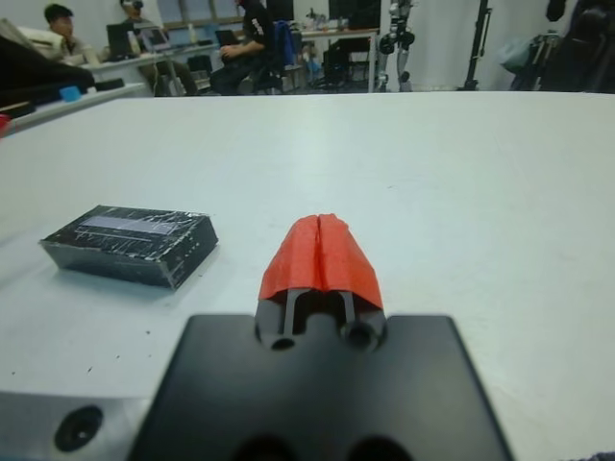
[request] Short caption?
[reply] Gripper over a white table beside a black box
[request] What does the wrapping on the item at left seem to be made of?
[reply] It seems to be shiny plastic film or tape.
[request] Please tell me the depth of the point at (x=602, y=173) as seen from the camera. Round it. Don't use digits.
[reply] Twenty-six centimetres
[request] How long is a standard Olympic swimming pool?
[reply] 50 metres
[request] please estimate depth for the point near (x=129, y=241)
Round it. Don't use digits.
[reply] Twenty centimetres
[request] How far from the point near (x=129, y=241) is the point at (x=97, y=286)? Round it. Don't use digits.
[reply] Four centimetres
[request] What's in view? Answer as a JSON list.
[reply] ["black box", "white table", "gripper with red-orange fingertips", "people", "desks", "chairs", "stands"]
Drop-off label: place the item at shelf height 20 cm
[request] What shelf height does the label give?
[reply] 20 cm
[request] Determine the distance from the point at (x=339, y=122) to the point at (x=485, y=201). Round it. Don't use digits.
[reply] Twenty-eight centimetres
